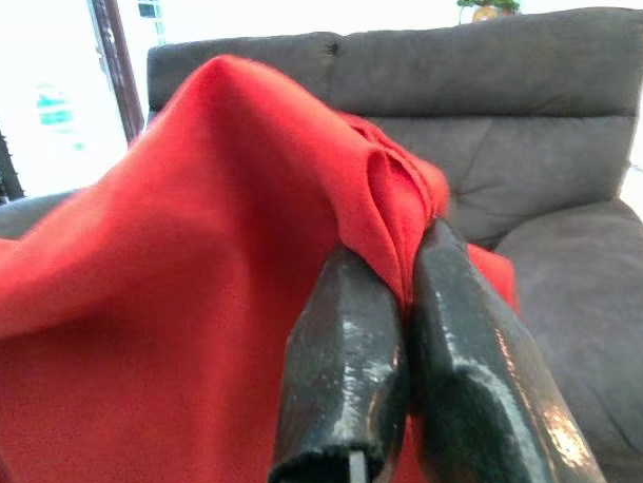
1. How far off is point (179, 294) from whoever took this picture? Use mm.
~96 millimetres.
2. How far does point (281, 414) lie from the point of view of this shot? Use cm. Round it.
~6 centimetres.
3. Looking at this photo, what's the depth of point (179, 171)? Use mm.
~85 millimetres.
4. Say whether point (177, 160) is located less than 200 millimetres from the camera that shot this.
Yes.
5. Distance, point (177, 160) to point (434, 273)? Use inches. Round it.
~2 inches.
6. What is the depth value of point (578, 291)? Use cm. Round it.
~62 centimetres.
